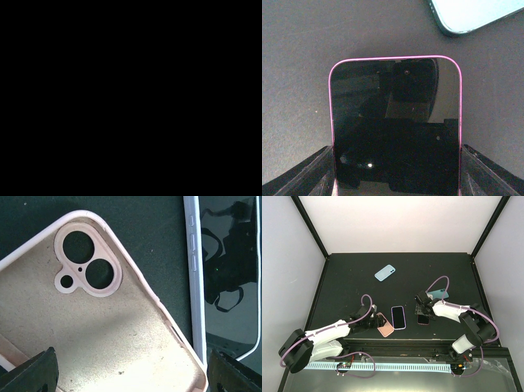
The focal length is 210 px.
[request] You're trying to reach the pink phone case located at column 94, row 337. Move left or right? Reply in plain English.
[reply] I'm going with left.
